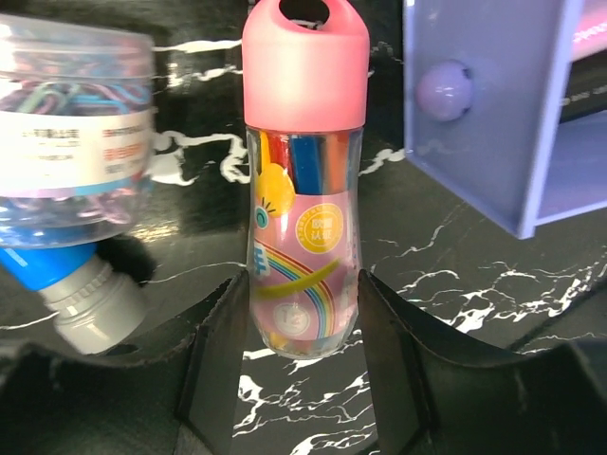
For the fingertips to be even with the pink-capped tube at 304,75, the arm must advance 2.2 cm.
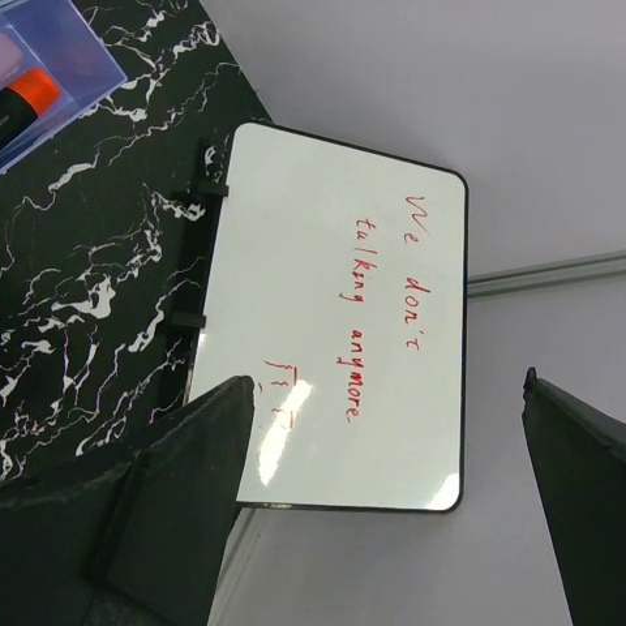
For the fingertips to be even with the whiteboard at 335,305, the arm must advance 29.2 cm.
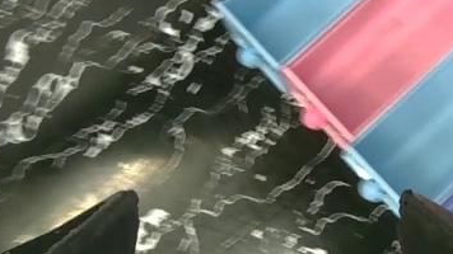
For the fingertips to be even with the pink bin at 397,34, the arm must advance 27.2 cm.
